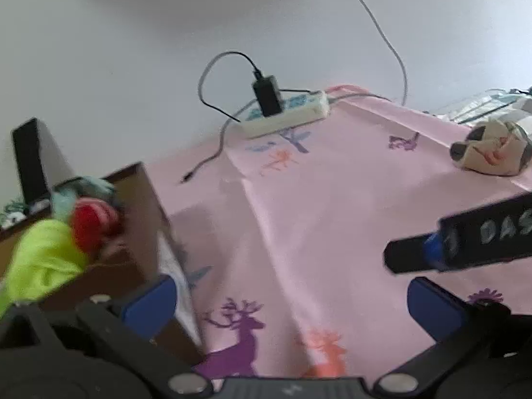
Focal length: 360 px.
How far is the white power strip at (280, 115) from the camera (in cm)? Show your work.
True span ≈ 16.9 cm
Edge pixels: (241, 127), (328, 101)
Span in the image = √((328 - 241)² + (127 - 101)²) = 91 px
Distance from the camera = focal length × true span / span in the image = 360 × 16.9 / 91 = 66.9 cm
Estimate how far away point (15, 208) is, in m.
0.55
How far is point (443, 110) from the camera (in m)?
0.85
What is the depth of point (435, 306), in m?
0.11
